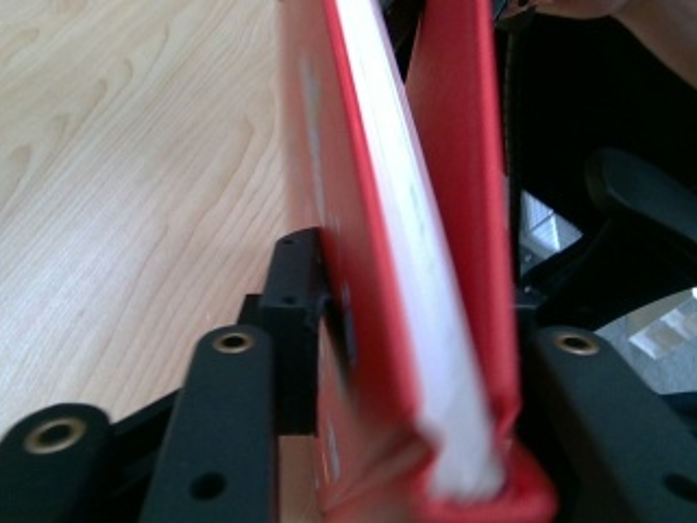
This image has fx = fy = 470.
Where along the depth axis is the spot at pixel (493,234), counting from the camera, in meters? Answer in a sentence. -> In this image, the depth of the spot at pixel (493,234) is roughly 0.072 m.
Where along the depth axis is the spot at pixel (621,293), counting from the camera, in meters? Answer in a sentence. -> In this image, the depth of the spot at pixel (621,293) is roughly 0.477 m.
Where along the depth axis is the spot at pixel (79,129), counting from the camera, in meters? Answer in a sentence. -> In this image, the depth of the spot at pixel (79,129) is roughly 0.302 m.
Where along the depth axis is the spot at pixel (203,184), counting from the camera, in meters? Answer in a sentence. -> In this image, the depth of the spot at pixel (203,184) is roughly 0.330 m.
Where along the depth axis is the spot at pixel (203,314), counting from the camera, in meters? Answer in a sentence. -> In this image, the depth of the spot at pixel (203,314) is roughly 0.279 m.
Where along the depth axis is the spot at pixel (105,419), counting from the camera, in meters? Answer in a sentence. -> In this image, the depth of the spot at pixel (105,419) is roughly 0.061 m.
